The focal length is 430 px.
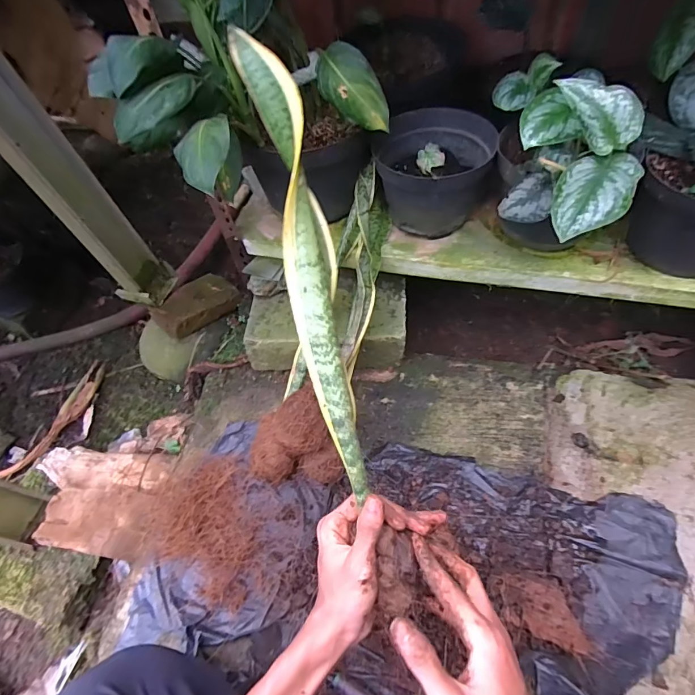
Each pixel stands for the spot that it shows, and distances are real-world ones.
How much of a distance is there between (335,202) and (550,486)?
0.51 m

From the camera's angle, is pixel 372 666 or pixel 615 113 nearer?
pixel 615 113

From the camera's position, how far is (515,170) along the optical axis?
557 mm

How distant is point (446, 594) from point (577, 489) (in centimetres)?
37.0

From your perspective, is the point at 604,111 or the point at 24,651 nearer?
the point at 604,111

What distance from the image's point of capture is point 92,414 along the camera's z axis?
2.747ft

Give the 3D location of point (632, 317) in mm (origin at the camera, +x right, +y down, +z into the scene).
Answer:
(565, -59, 848)

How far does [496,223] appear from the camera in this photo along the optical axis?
672 mm

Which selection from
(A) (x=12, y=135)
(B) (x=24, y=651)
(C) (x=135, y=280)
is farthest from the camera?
(C) (x=135, y=280)

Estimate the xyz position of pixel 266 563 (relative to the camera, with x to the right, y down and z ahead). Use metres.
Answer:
(-0.106, 0.284, 0.561)

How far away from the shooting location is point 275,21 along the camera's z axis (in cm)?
57.5

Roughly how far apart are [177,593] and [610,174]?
0.69m

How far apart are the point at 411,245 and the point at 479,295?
1.058 feet

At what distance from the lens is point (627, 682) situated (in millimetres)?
429

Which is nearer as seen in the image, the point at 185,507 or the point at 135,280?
the point at 185,507

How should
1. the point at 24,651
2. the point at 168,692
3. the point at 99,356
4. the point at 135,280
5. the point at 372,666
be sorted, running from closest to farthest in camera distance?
the point at 168,692 → the point at 372,666 → the point at 24,651 → the point at 135,280 → the point at 99,356

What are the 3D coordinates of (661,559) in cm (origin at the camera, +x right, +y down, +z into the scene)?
(37.8, 25.6, 51.6)

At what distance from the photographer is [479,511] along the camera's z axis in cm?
57.4

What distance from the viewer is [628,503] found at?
0.56 m

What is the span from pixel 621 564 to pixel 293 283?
533 millimetres

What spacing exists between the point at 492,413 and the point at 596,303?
395mm

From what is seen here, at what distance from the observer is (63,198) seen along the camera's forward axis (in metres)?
0.61

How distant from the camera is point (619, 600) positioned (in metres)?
0.51
